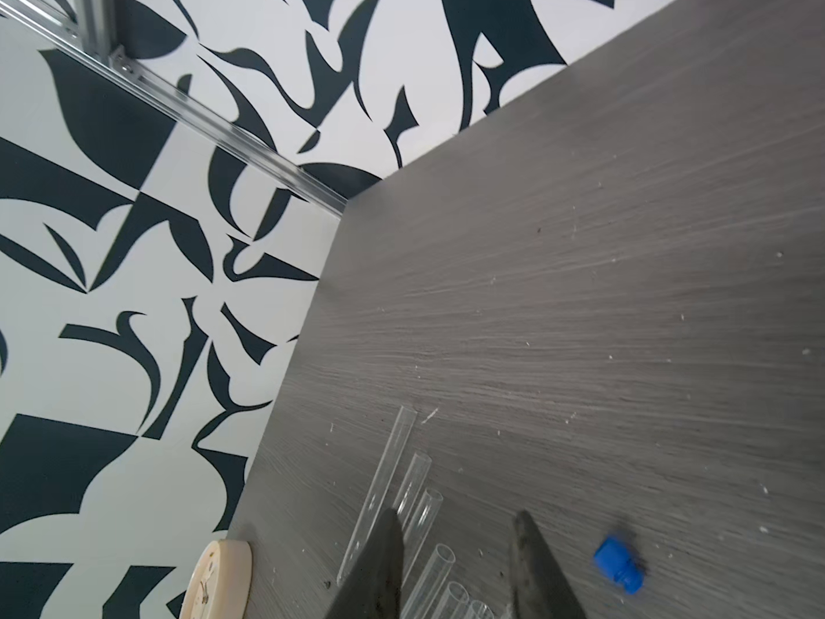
### How far forward along the tool axis does the bare test tube located at [404, 422] sit relative to the gripper's fingertips, in meters?
0.227 m

### How far should the fingers shift up or down, in the wrist frame, to be in line with the blue stopper, in meters?
Down: 0.103 m

### From the wrist camera, does the bare test tube located at [404, 422] show up left or right of the gripper?
Left

### Tell me which way, left or right, the TCP should go for the blue stopper.
Right

### How far to go forward till I'm level with the blue stopper, in meters?
0.059 m

